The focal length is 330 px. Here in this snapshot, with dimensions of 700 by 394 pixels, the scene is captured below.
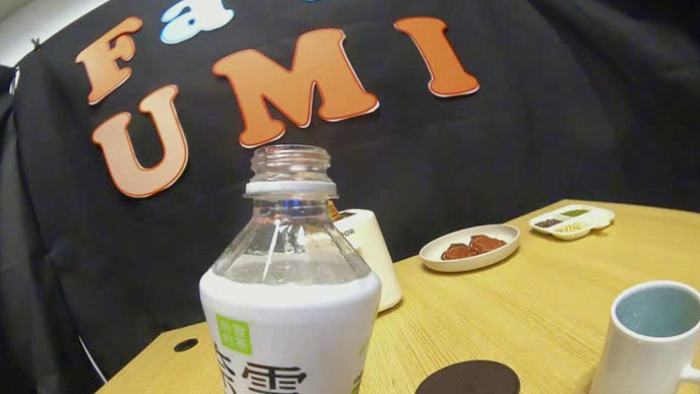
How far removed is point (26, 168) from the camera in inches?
26.29

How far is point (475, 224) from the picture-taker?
77.8 cm

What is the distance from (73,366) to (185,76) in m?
0.946

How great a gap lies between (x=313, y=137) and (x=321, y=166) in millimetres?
667

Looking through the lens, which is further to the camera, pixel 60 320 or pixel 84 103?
pixel 84 103

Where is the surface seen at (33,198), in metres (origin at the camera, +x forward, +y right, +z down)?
(0.659, -0.921, -0.060)

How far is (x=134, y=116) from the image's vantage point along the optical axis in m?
0.740

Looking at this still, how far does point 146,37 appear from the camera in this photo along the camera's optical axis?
2.530 ft

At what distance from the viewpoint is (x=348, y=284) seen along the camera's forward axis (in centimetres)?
8.8

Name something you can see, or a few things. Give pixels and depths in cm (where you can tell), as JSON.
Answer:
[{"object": "open clear bottle", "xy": [291, 358]}, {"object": "small divided dish", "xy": [572, 221], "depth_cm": 54.3}, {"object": "white cup", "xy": [648, 358]}, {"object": "white cylinder", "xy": [372, 257]}, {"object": "round dark coaster", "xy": [466, 393], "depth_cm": 20.5}, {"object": "wooden table", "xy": [547, 298], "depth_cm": 33.0}]

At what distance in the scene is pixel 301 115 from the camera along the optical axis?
75.0 cm

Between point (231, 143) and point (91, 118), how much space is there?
1.559ft

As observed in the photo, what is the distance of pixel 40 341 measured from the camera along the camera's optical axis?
0.487 meters

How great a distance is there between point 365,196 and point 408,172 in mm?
123

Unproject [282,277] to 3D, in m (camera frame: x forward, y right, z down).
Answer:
(0.084, -0.017, 0.024)

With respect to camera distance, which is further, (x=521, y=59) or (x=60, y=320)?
(x=521, y=59)

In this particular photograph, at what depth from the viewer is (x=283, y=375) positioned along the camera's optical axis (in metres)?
0.079

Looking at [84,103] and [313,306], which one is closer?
[313,306]
